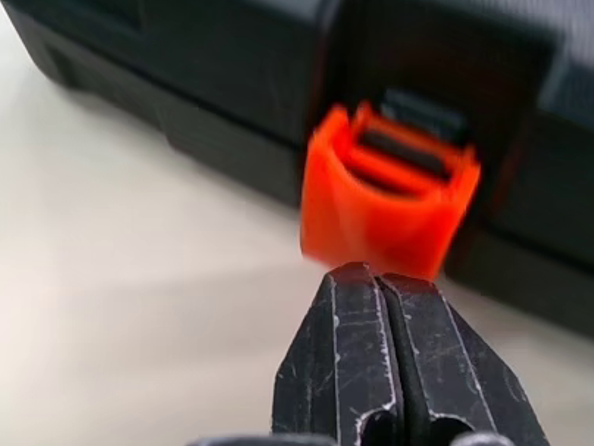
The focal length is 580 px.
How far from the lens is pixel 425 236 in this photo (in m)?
0.092

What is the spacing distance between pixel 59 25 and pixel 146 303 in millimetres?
63

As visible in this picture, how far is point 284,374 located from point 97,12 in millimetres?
89

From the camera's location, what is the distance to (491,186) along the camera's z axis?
100mm

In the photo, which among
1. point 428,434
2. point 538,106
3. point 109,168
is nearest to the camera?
point 428,434

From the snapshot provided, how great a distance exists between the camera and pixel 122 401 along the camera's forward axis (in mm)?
111

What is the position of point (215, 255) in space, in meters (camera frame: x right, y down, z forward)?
(-0.018, 0.007, 0.129)

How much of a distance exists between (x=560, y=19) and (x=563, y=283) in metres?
0.046

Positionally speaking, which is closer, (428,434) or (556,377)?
(428,434)

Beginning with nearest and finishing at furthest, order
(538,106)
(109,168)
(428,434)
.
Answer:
(428,434)
(538,106)
(109,168)

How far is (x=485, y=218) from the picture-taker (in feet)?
0.342

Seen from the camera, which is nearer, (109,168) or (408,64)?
(408,64)

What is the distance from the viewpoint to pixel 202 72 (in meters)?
0.115

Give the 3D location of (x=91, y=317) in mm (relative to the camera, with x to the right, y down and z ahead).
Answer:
(-42, 19, 121)

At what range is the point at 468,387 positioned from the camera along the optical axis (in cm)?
6.2

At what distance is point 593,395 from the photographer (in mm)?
107

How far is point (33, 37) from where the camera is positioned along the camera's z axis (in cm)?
14.3

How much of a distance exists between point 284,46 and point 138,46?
0.037m

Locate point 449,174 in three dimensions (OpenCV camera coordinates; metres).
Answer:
(0.024, -0.008, 0.091)

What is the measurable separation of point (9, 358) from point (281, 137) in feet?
0.227

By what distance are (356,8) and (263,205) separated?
0.054 m

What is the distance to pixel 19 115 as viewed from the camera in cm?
15.6

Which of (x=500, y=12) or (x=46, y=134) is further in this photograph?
(x=46, y=134)
